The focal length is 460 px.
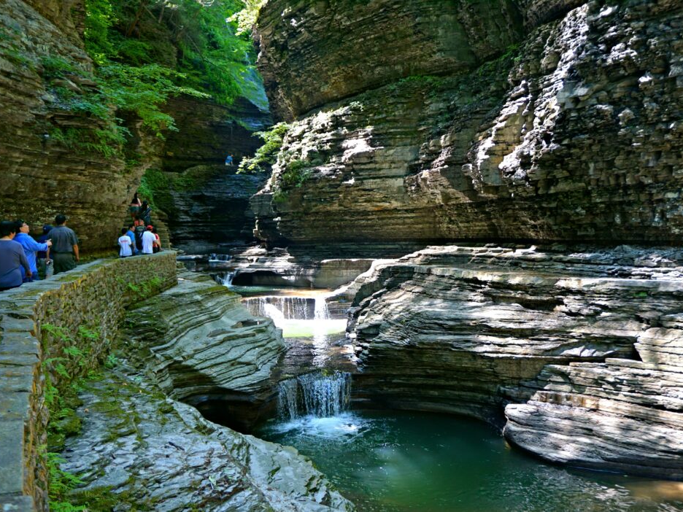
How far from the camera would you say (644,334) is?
9.06 meters

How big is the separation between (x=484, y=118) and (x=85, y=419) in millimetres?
15507

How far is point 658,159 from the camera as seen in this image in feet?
37.7

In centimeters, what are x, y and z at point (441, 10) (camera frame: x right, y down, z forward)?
(403, -993, 1865)

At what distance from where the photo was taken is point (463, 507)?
25.7 ft

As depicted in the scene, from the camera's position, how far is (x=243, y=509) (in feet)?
14.3

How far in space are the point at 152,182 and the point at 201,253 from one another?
204 inches

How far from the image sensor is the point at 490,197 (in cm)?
1618

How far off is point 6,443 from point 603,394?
9.64 metres

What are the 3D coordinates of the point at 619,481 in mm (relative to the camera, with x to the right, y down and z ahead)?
(5030, 4080, 8264)

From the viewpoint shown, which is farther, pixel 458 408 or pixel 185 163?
pixel 185 163

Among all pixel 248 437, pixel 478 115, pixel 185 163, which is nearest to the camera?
pixel 248 437

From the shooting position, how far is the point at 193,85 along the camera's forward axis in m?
28.9

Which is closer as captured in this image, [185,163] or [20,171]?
[20,171]

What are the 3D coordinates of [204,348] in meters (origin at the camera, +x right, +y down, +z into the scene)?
(-3.10, 2.10, 10.59)

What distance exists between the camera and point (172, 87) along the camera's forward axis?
1532 centimetres

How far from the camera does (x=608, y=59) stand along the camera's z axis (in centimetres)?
1194

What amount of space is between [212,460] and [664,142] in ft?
40.4

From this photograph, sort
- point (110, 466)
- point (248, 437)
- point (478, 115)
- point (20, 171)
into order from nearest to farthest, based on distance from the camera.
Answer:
1. point (110, 466)
2. point (248, 437)
3. point (20, 171)
4. point (478, 115)

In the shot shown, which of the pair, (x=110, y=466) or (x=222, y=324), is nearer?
(x=110, y=466)

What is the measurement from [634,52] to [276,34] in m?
17.8

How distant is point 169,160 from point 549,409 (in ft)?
92.2

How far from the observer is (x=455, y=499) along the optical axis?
807 cm
